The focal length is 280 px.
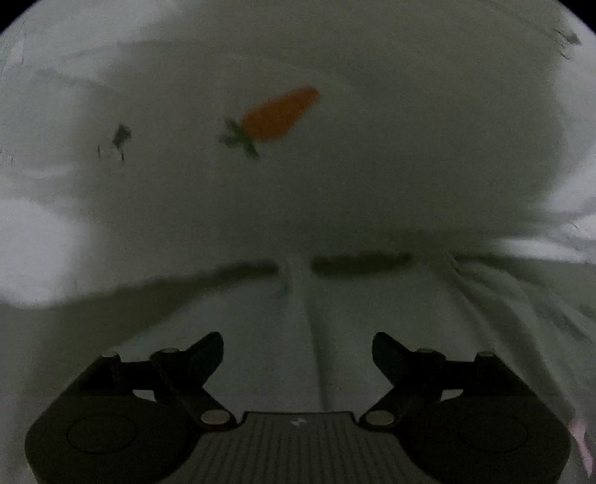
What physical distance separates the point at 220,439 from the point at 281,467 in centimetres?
1.5

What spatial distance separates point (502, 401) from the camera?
5.1 centimetres

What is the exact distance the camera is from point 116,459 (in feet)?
0.12

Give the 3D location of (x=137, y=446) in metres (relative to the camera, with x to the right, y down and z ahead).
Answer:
(-0.034, 0.041, 0.042)

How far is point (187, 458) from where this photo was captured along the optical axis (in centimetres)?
4.3

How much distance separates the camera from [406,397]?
0.213 ft

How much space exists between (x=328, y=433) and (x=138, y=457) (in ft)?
0.14

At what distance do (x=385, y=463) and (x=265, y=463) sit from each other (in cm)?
2.4

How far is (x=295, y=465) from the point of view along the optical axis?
44 millimetres

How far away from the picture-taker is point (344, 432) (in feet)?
0.17

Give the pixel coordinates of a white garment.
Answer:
(373,186)

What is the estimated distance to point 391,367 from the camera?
4.01 inches

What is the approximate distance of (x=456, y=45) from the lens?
129 millimetres

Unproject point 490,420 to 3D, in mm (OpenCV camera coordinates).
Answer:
(47, 40, 46)
